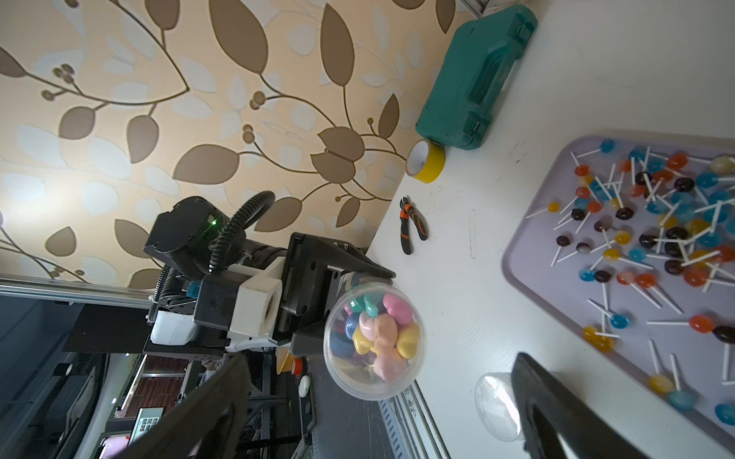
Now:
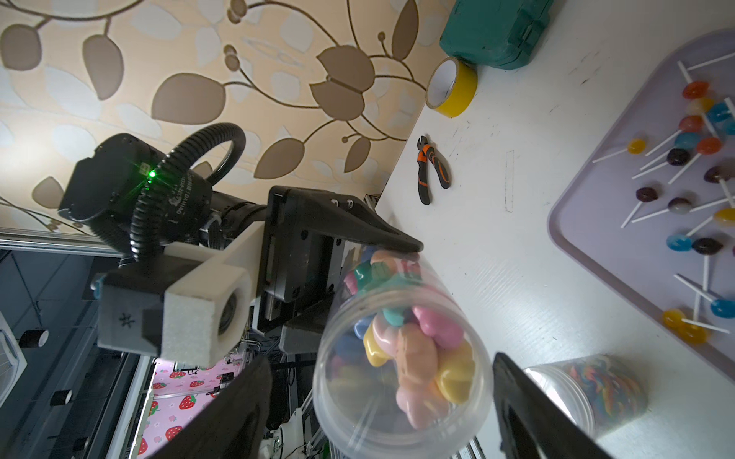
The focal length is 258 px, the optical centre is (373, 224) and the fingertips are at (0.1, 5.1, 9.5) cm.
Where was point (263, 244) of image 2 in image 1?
[283, 273]
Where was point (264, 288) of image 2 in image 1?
[281, 305]
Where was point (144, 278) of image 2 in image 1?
[223, 280]
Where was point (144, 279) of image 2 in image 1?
[223, 280]
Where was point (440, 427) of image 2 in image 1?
[399, 378]
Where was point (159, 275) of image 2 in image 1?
[231, 279]
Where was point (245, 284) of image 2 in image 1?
[279, 291]
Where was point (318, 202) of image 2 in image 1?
[324, 242]
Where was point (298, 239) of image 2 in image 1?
[309, 269]
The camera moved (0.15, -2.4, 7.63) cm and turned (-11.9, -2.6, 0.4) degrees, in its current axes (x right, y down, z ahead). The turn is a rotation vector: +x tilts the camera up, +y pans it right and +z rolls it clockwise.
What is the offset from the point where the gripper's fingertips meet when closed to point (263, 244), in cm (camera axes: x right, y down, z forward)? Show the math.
Same point in image 1: (283, 273)
Lens distortion: small
Without the rotation = (283, 273) rotated by (11.9, 2.6, -0.4) degrees = (298, 219)
Parallax in x = 298 - 263 = 35 px
Pixels from centre = 298 - 373 = -75 px
Depth = (focal length * move right - pixels from centre * move ahead) / parallax = (258 * 0.15 - (-75) * 7.63) / 35 = (38.7 - (-572.25)) / 35 = 610.95 / 35 = 17.5 cm
Right of the camera ≈ -7.5 cm
Down from the camera ≈ 1.2 cm
From the fingertips = (right, down, depth) - fingertips = (-7.5, 1.2, 17.5) - (0.1, 5.1, 9.5) = (-7.6, -3.9, 8.0) cm
Between the fingers? no
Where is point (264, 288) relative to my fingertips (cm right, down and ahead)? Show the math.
Same point in image 1: (281, 305)
Lens distortion: small, but non-square pixels can throw off triangulation
Estimated depth ≈ 17.7 cm
Right of the camera ≈ -7.5 cm
Down from the camera ≈ 4.1 cm
From the fingertips = (right, down, depth) - fingertips = (-7.5, 4.1, 17.7) - (0.1, 5.1, 9.5) = (-7.6, -1.0, 8.2) cm
Between the fingers? no
